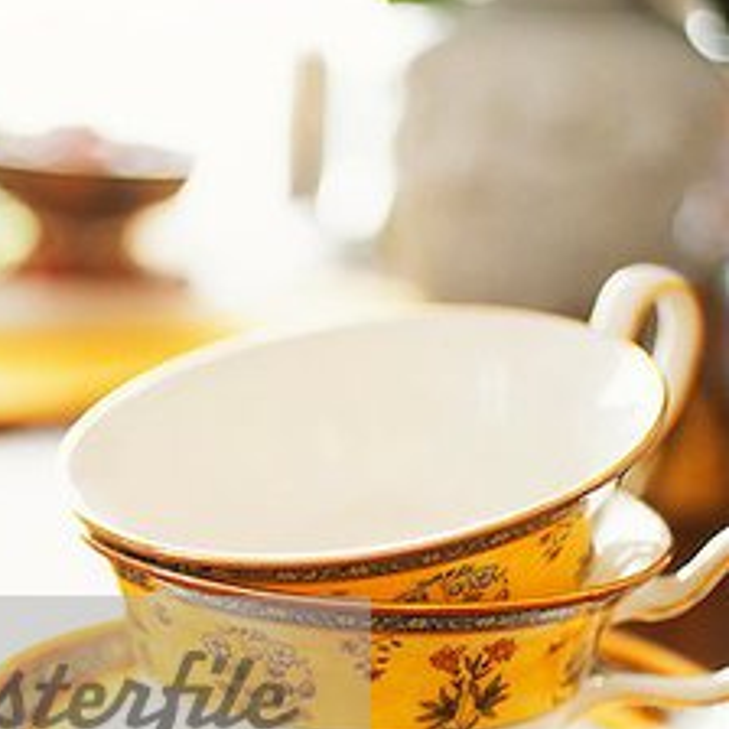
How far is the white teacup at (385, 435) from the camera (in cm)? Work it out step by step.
Edge pixels: (72, 507), (690, 391)
True size ≈ 15.7 cm
Apparent size = √((690 − 72)² + (507 − 391)²) = 629 px
Focal length ≈ 3080 px
Distance from the camera = focal length × true size ÷ apparent size = 3080 × 15.7 ÷ 629 = 76.9 cm
